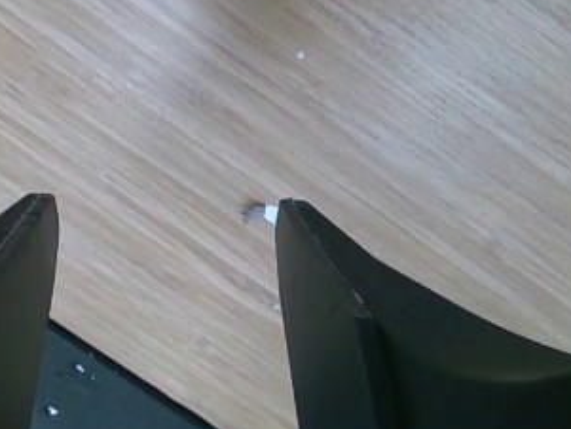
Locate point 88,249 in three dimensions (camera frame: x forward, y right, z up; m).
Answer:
(0.282, -0.076, -0.014)

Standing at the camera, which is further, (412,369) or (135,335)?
(135,335)

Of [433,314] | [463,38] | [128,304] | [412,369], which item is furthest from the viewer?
[128,304]

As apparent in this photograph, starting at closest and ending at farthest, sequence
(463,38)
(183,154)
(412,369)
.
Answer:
1. (412,369)
2. (463,38)
3. (183,154)

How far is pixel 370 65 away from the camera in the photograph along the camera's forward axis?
244 mm

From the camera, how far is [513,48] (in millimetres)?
240

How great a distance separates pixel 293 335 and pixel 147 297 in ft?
0.554

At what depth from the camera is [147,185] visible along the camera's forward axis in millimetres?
268

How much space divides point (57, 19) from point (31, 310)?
0.149 m

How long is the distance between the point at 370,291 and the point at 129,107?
175 mm

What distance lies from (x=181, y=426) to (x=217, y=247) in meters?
0.087

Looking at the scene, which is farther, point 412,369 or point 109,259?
point 109,259

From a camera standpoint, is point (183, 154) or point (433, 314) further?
point (183, 154)

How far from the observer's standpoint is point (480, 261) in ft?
0.904

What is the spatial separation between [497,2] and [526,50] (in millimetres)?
18

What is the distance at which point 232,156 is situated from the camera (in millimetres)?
261

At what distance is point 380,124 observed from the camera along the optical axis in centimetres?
25.3

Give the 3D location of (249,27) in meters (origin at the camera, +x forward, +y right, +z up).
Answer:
(0.240, -0.012, 0.061)

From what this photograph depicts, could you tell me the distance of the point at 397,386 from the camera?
0.074 meters

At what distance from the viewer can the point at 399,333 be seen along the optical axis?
0.084 metres

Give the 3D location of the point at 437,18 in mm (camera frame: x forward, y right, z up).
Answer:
(236, 47, 62)

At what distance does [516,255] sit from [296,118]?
90mm

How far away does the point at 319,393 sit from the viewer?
0.360 feet
